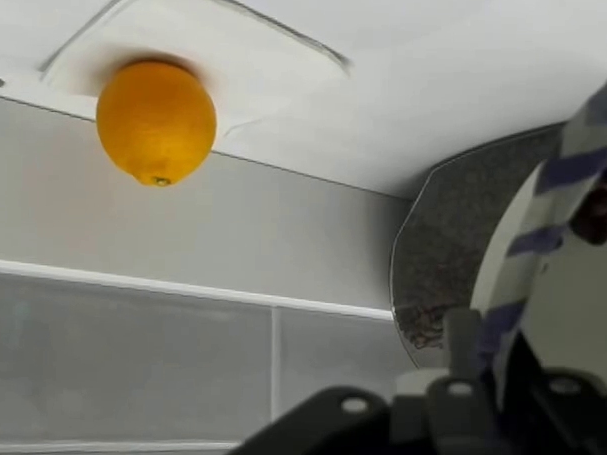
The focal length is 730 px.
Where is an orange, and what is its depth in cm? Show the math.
Position in the image: (156, 111)
Edge pixels: (108, 84), (204, 159)
Size in pixels = sqrt((204 - 108)^2 + (159 - 84)^2) = 122 px
Actual size ≈ 6.2 cm
Distance from the camera = focal length * actual size / size in pixels = 730 * 6.2 / 122 = 37.1 cm
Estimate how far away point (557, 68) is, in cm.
42.1
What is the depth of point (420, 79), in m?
0.428
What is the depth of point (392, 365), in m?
0.602
